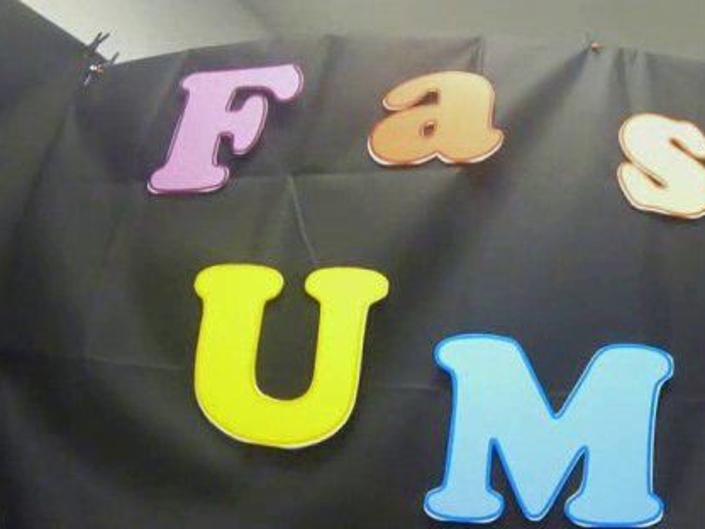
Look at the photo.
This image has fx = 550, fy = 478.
> Distance to the spot at pixel (541, 144) exceeds distance to the spot at pixel (497, 404) by how much, in cm? No need to be exact.
17
> Measure the straight-line distance from the spot at pixel (316, 423) to the spot at pixel (565, 275). In cm, please. No need to be exact.
43
> What is the true 3D distance from the spot at pixel (90, 287) to the spot at pixel (660, 499), in cm? No need to be exact.
105
> Guess how far the spot at pixel (565, 275) is from the lens. In cm, please. No need to be exact.
76
> Compare the depth of the spot at pixel (453, 102) and the spot at pixel (660, 499); which is closer to the camera?
spot at pixel (660, 499)
